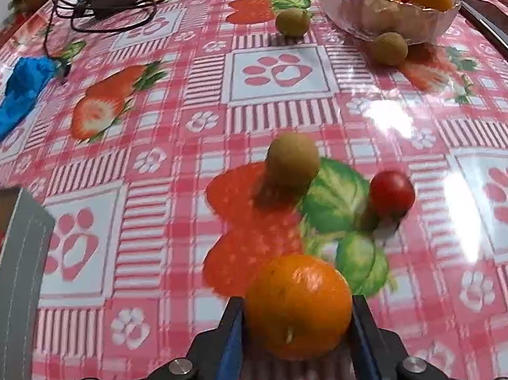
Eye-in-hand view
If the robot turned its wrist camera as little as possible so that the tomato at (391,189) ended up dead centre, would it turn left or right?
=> Right
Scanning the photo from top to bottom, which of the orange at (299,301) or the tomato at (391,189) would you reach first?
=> The tomato
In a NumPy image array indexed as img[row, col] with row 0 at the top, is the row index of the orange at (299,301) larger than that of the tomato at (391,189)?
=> Yes
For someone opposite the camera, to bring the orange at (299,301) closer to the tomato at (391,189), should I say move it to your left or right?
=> Left
